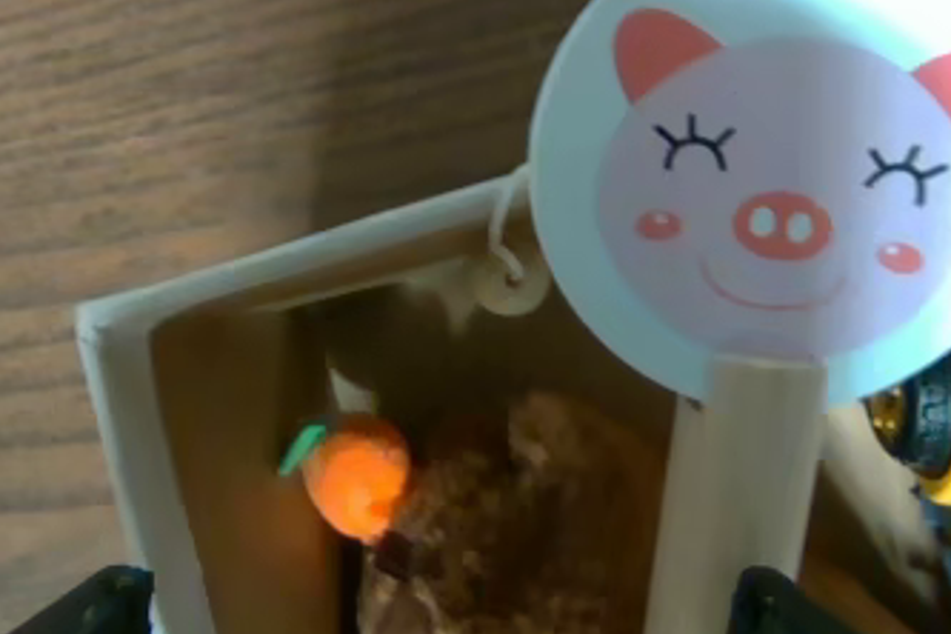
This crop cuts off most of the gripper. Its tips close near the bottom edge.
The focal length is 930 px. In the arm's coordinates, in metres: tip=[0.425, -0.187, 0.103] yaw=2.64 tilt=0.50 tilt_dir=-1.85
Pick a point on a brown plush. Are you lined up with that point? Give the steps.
Brown plush: pixel (509, 572)
Going straight down, the gripper lands at: (456, 518)
Error right in the picture: about 0.009 m
Error up in the picture: about -0.006 m
Picture right, in the arm's axes = (cos(yaw), sin(yaw)) = (cos(2.64), sin(2.64)) = (-0.877, 0.481)
Picture up, in the arm's axes = (-sin(yaw), cos(yaw)) = (-0.481, -0.877)
Move = error right * picture right + error up * picture up = 0.009 * (-0.877, 0.481) + (-0.006) * (-0.481, -0.877) = (-0.005, 0.010) m
Goal = tip + move = (0.425, -0.187) + (-0.005, 0.010) = (0.420, -0.177) m
Distance to move = sqrt((-0.005)^2 + 0.010^2) = 0.011 m
Lined up (within 0.02 m)? 0.011 < 0.02, so yes
